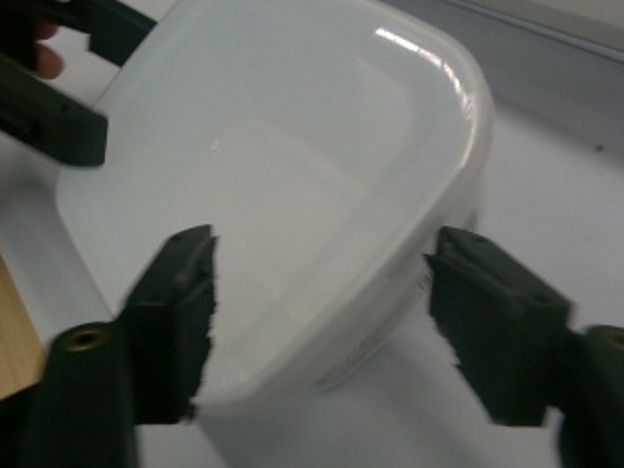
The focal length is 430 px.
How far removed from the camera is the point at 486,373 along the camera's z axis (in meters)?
0.080

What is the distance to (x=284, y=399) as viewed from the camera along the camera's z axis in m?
0.157

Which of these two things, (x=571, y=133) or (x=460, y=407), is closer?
(x=460, y=407)

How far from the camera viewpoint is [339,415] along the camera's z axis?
151 millimetres

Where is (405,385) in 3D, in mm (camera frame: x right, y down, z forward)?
(32, 52, 149)

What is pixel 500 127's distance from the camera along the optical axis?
183mm

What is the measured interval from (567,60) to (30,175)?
289 millimetres

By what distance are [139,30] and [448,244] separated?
15.4 cm

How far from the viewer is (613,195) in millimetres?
159

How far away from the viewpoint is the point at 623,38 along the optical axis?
0.172 metres

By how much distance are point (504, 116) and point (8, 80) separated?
18.0 centimetres

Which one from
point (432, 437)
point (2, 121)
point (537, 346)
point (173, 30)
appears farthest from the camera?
point (173, 30)

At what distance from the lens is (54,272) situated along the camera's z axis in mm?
214

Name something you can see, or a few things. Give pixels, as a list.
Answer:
- container [284,183]

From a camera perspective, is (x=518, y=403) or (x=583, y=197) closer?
(x=518, y=403)

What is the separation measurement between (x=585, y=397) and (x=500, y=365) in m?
0.013

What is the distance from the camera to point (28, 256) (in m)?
0.223

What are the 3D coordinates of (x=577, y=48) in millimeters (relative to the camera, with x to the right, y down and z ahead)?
(113, -79, 189)
